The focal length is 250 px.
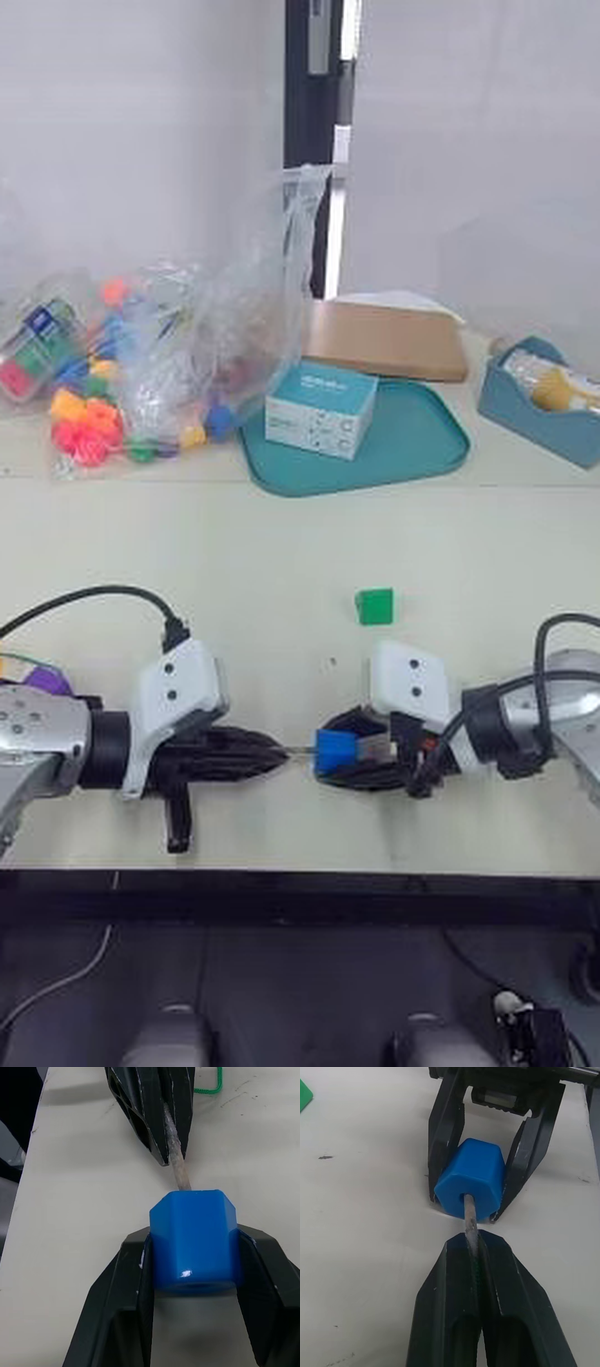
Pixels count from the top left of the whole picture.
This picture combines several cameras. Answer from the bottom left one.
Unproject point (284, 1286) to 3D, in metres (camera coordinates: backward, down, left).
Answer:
(-0.058, 0.017, -0.033)

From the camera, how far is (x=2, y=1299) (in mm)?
100

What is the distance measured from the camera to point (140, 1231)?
0.089 meters

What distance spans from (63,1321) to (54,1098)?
0.126m

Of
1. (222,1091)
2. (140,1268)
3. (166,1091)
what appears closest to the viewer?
(140,1268)

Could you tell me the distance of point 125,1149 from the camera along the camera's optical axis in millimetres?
127

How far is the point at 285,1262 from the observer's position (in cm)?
6.4

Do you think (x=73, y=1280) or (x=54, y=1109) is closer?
(x=73, y=1280)

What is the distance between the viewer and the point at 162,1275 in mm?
75

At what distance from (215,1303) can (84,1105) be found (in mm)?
128

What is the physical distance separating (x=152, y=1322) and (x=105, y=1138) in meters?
0.095

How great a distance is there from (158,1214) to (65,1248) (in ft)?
0.150

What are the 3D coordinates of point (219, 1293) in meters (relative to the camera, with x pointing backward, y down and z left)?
(-0.084, 0.027, -0.024)

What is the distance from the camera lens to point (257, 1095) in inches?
5.28

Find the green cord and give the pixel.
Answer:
(211, 1091)

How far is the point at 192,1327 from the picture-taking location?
8.3 cm

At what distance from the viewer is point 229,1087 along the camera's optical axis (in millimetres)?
138

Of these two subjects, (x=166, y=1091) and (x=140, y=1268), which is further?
(x=166, y=1091)
